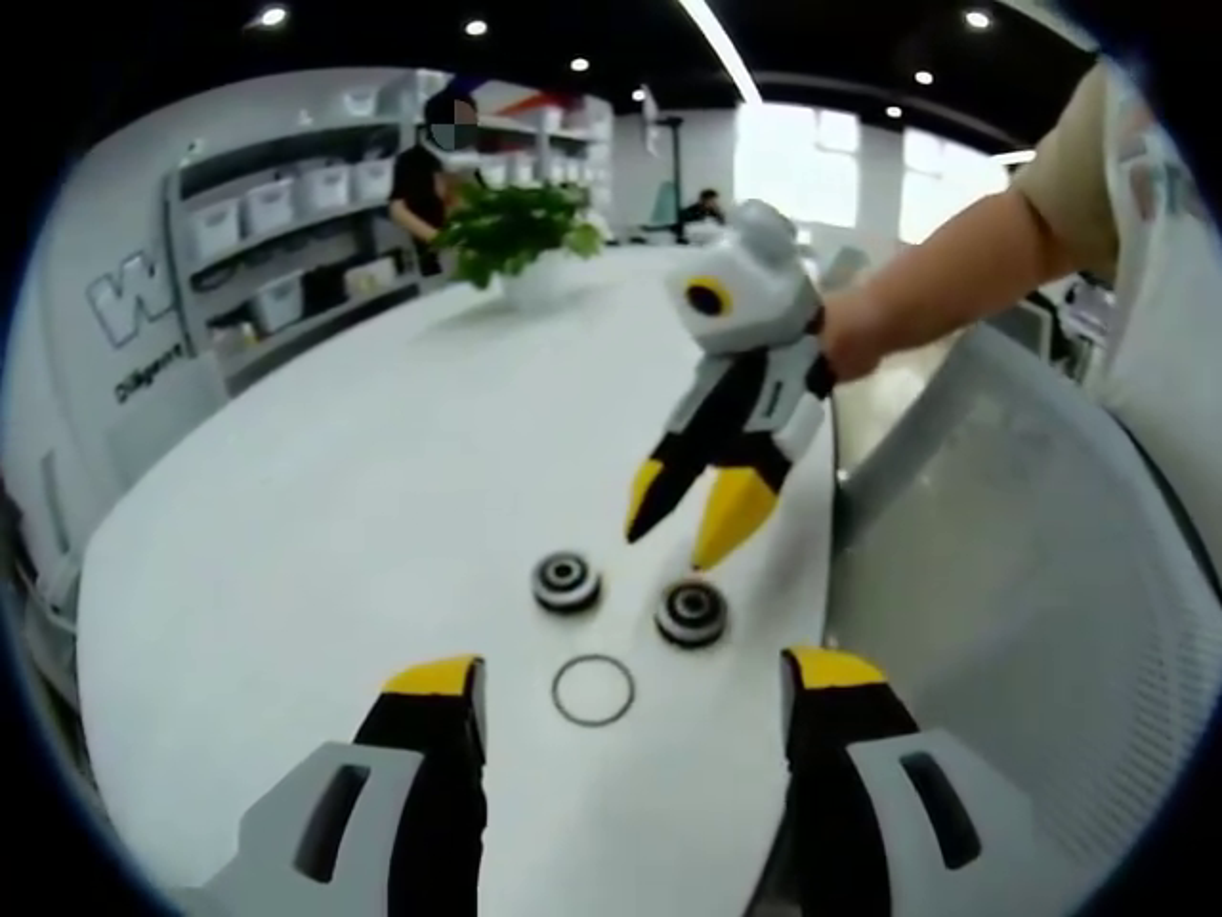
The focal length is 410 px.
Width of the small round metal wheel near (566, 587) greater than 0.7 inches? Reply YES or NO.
YES.
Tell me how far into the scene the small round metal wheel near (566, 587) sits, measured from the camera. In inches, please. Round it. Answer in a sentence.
I'd estimate 9 inches.
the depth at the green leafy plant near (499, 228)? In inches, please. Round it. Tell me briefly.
About 26 inches from the camera.
